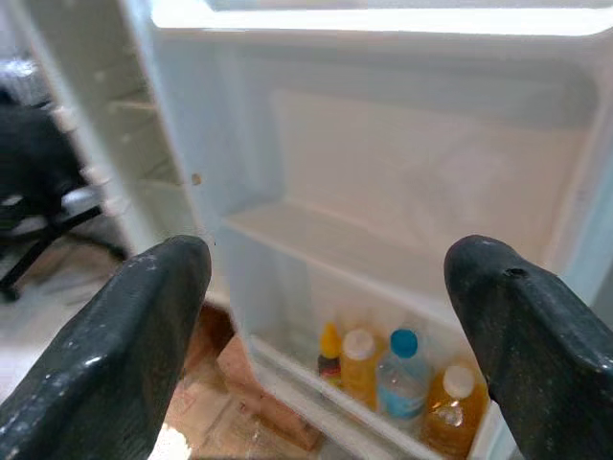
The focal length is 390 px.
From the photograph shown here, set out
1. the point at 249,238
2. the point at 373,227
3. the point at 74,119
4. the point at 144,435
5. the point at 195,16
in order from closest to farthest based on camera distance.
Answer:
the point at 144,435, the point at 195,16, the point at 373,227, the point at 249,238, the point at 74,119

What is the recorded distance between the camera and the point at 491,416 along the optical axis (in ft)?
1.020

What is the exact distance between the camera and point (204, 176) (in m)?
0.442

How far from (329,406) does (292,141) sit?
369 millimetres

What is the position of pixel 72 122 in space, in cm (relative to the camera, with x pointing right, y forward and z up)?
(-45.3, 74.4, 20.4)

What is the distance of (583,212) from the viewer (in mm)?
185

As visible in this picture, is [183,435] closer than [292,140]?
No

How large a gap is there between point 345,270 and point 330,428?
313 mm

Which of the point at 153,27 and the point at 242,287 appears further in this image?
the point at 242,287

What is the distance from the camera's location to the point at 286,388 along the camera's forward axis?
1.935ft

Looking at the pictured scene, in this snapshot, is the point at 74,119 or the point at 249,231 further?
the point at 74,119

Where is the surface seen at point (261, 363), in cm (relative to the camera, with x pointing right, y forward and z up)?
(-7.4, 61.4, -21.2)

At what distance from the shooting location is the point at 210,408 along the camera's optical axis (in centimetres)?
93.0

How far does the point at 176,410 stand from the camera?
0.937 m

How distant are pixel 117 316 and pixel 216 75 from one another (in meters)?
0.380

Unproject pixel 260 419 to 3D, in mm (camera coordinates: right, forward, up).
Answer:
(-112, 888, -435)

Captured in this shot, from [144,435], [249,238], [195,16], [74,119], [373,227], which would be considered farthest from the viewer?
[74,119]

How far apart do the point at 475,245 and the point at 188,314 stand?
6.8 cm

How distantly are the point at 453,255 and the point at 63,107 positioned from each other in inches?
32.63

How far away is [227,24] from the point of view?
0.276 metres

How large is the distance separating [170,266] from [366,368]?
1.497 ft

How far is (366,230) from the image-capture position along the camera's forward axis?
388 mm

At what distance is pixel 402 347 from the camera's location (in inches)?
17.12
